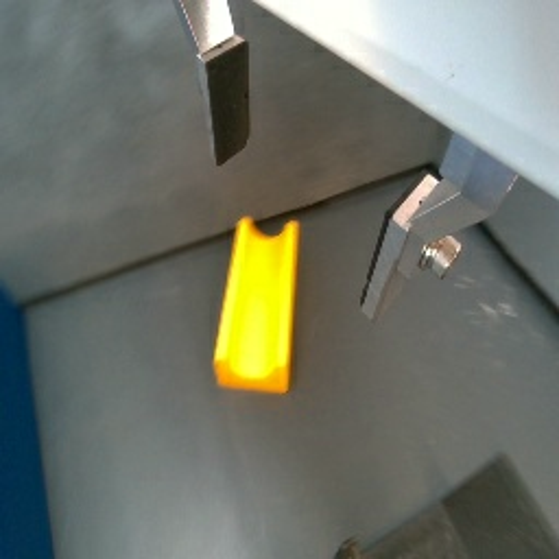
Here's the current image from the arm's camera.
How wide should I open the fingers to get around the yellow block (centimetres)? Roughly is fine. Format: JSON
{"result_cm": 5}
